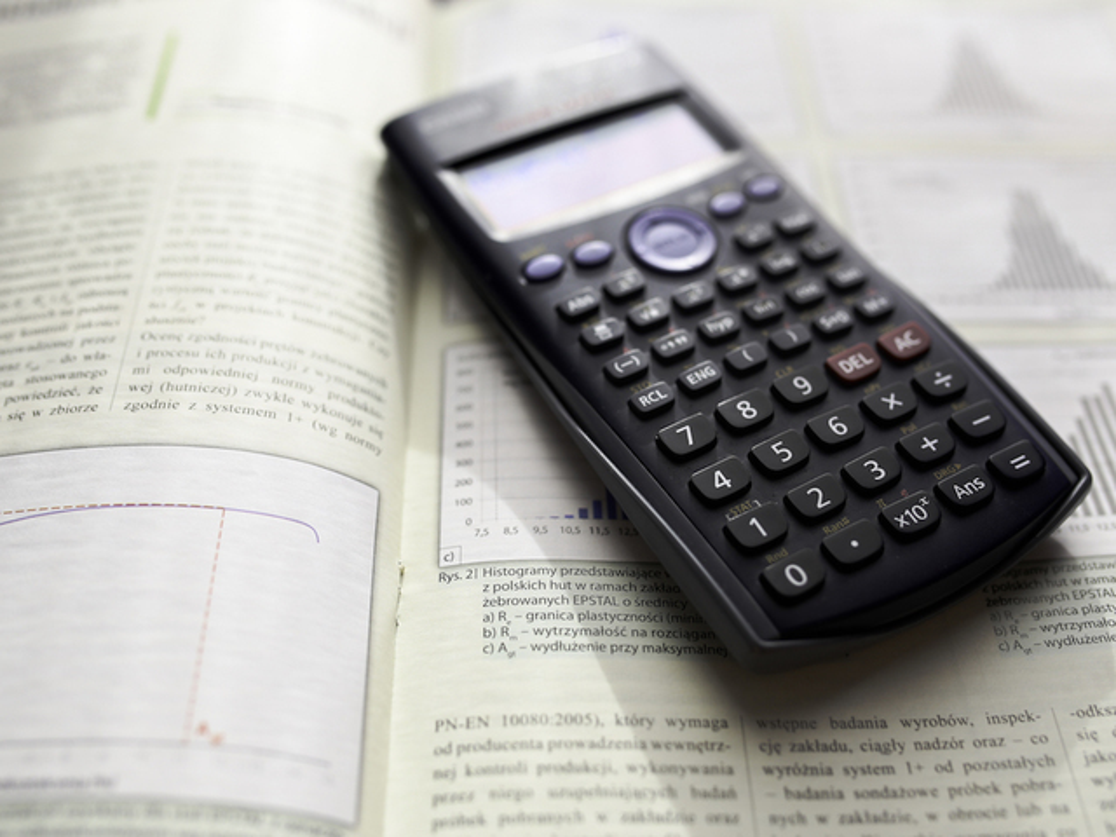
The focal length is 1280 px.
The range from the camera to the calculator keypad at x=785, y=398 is 0.276 m.
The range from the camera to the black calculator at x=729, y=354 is 0.283 m.
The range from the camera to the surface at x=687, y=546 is 0.258 m.
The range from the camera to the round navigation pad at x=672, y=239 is 0.307 m.
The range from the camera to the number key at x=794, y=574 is 0.251 m.
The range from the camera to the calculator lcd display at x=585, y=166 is 0.325 m.
